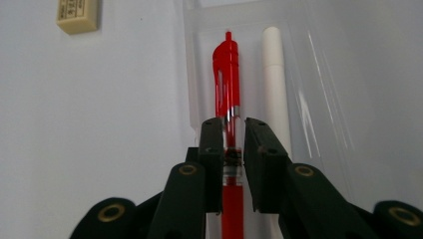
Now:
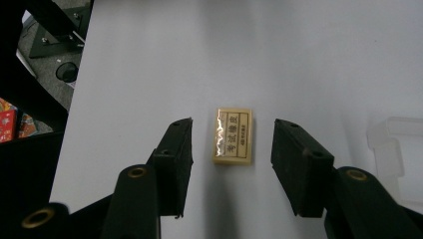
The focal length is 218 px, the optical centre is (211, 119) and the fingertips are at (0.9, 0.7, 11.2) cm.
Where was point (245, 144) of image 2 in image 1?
[82, 7]
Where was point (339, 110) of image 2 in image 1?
out of view
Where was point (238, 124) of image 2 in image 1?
out of view
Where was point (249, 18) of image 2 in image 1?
out of view
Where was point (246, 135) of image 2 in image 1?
[83, 1]
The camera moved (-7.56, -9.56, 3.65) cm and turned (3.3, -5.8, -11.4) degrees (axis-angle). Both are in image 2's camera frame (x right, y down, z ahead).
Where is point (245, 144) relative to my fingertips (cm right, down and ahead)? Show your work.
Same point in image 1: (82, 7)
Lens distortion: small
With the camera's turn undone = (82, 7) rotated by (-3.3, 5.8, 11.4) degrees = (134, 8)
Disparity in y = 8 - 144 = -136 px
Pixels from centre = 8 - 119 = -111 px
Depth = (focal length * move down - pixels from centre * move ahead) / disparity = (218 * (-9.56) - (-111) * 3.65) / (-136) = (-2084.08 - (-405.15)) / (-136) = -1678.93 / (-136) = 12.3 cm
Right of the camera = (x - centre x) * depth / focal length = (245 - 211) * 12.3 / 218 = 1.9 cm
Down from the camera = (y - centre y) * depth / focal length = (144 - 119) * 12.3 / 218 = 1.4 cm
Offset = (right, down, depth) - fingertips = (1.9, 1.4, 12.3) - (0.9, 0.7, 11.2) = (1.0, 0.7, 1.1) cm
Would closing now pinch that exact spot? maybe
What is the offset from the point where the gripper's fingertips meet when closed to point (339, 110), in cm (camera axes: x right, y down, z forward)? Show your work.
Same point in image 1: out of view, so can't triangulate
Estimated depth ≈ 13.9 cm
Right of the camera = (x - centre x) * depth / focal length = (339 - 211) * 13.9 / 218 = 8.2 cm
Down from the camera = (y - centre y) * depth / focal length = (110 - 119) * 13.9 / 218 = -0.6 cm
Offset = (right, down, depth) - fingertips = (8.2, -0.6, 13.9) - (0.9, 0.7, 11.2) = (7.3, -1.3, 2.7) cm
Would closing now pinch that exact spot? no
